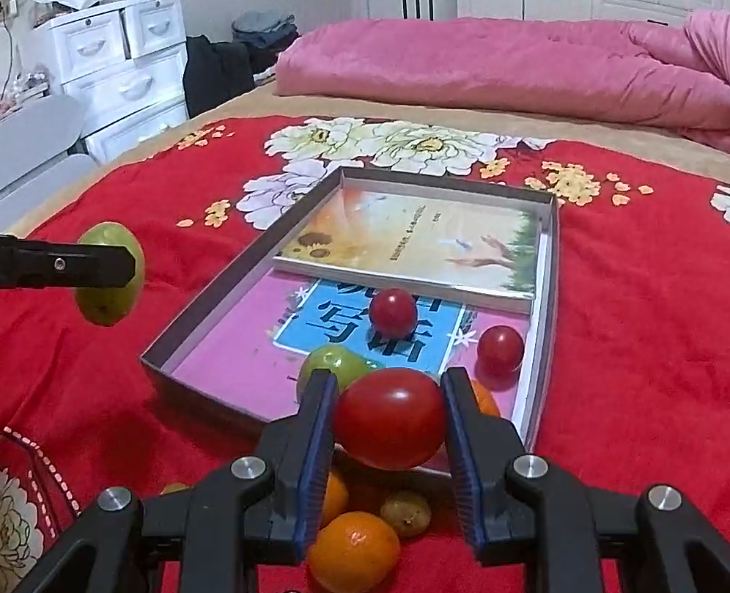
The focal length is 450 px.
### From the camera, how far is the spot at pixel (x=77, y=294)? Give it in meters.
0.183 meters

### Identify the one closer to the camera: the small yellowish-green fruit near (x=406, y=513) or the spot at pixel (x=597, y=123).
the small yellowish-green fruit near (x=406, y=513)

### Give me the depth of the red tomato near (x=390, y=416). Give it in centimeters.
10.3 centimeters

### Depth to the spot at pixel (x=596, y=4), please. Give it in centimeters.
188.2 centimeters

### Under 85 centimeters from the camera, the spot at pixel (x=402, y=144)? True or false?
true

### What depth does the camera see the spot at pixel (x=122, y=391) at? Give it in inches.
10.5 inches

